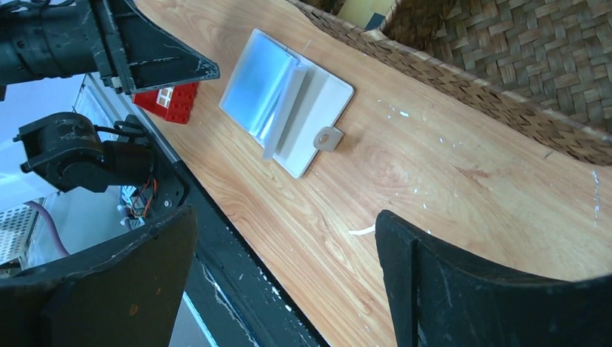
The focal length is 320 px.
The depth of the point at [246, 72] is 14.5 in.
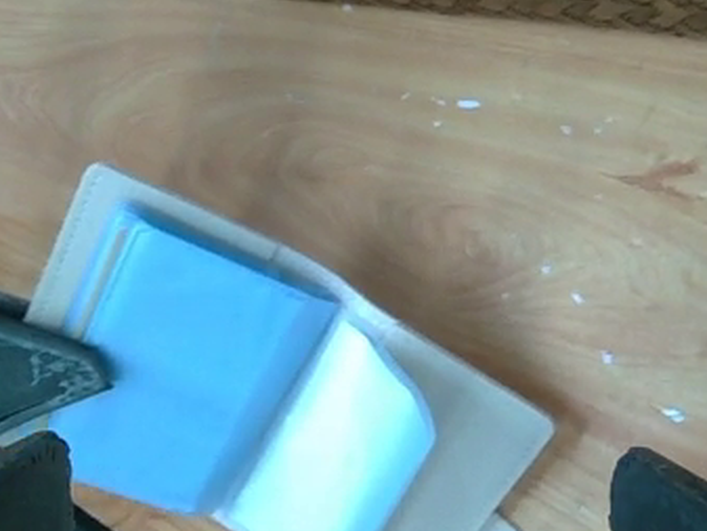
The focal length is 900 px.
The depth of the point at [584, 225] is 11.2 in.
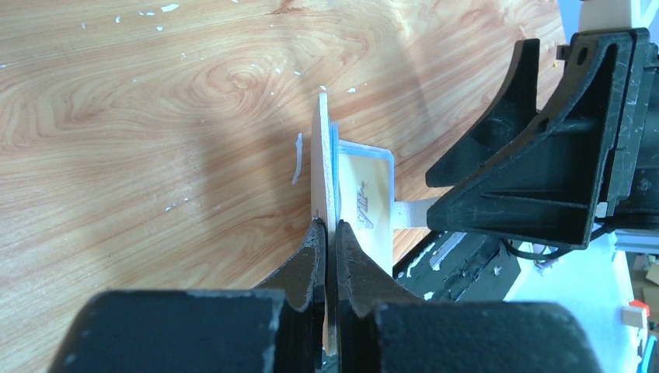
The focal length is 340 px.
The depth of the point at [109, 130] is 6.1 in.
